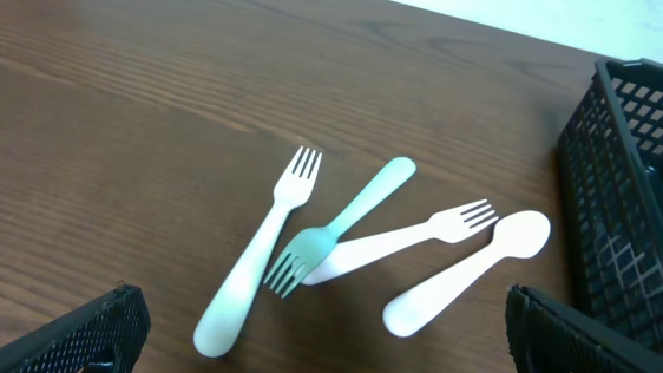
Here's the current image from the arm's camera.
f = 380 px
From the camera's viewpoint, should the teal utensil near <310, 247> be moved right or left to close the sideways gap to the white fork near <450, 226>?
right
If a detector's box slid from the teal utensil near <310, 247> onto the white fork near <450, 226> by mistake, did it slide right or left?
right
